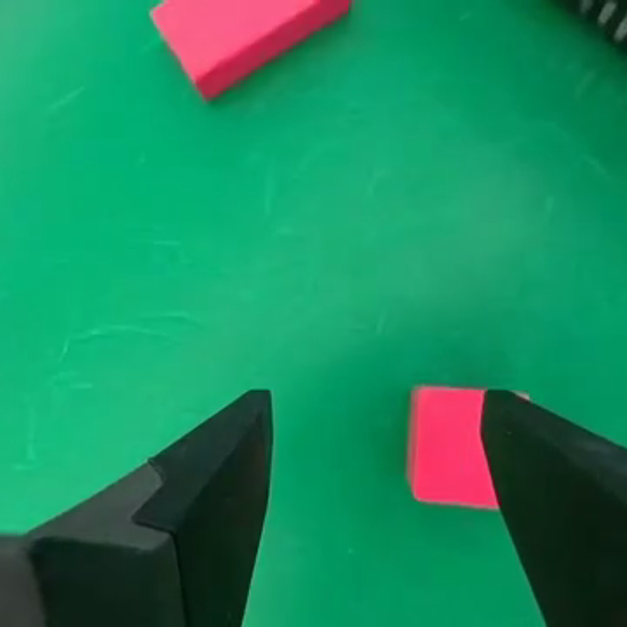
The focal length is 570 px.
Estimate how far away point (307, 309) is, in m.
0.192
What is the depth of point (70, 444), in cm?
19.5
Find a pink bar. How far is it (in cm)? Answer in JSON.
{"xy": [246, 35], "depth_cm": 18.6}
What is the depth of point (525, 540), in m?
0.088
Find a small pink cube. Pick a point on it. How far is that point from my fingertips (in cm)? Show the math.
Where the fingertips would meet: pixel (377, 418), depth ≈ 11.0 cm
Small pink cube: pixel (448, 446), depth ≈ 17.5 cm
Forward = object depth − fingertip depth = 17.5 − 11.0 = 6.5 cm
Right of the fingertips ≈ 2.8 cm
Down from the fingertips ≈ 2.0 cm
Straight-line distance = √(forward² + right² + down²) = √(6.5² + 2.8² + 2.0²) = 7.4 cm
